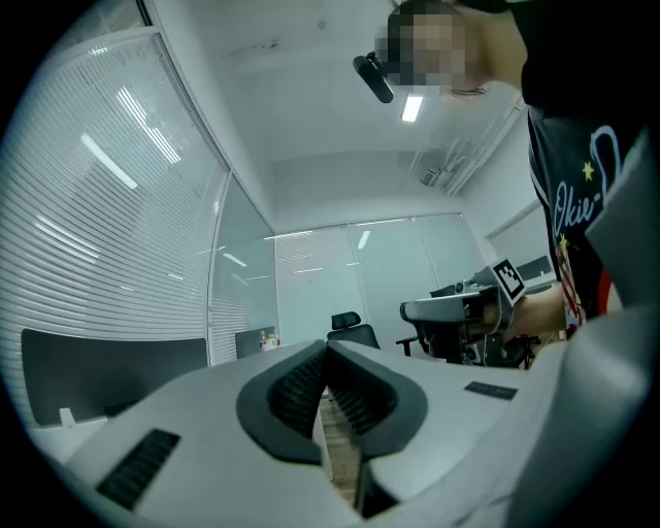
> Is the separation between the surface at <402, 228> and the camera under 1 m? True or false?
False.
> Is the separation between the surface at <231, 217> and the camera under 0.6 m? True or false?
False.
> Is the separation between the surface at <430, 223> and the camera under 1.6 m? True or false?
False.
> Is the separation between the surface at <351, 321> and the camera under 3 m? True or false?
True.
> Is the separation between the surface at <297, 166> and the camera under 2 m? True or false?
False.
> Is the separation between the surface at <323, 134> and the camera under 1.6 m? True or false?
False.
